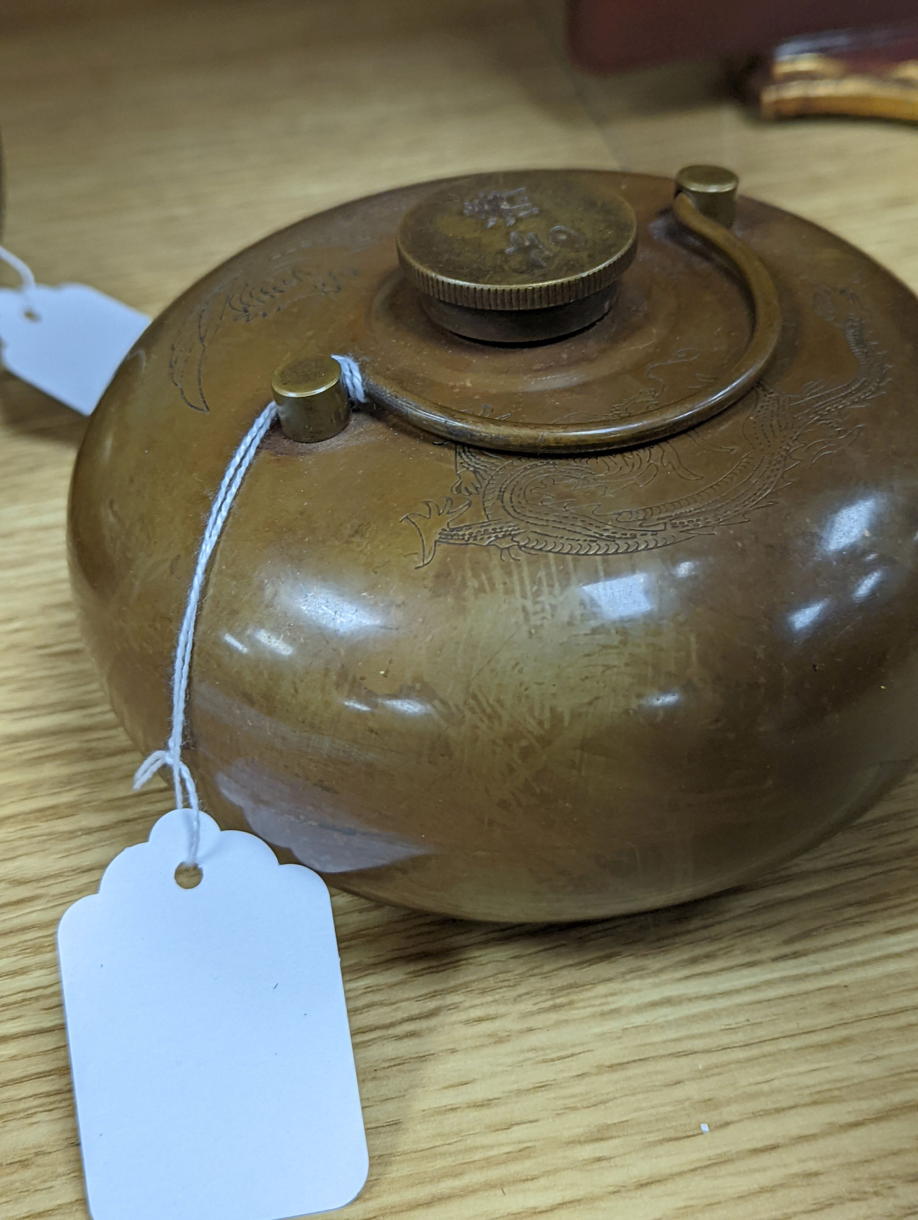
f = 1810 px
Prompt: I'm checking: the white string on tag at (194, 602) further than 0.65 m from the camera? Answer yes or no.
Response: no

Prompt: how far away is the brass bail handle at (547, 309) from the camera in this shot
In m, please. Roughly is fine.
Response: approx. 0.30 m

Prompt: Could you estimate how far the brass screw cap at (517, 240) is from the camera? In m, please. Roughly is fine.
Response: approx. 0.30 m

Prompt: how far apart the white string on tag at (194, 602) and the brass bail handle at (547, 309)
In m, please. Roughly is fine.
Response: approx. 0.07 m

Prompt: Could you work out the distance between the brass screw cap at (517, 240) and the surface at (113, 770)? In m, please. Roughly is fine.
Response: approx. 0.13 m

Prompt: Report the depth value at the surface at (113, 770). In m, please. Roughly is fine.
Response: approx. 0.36 m

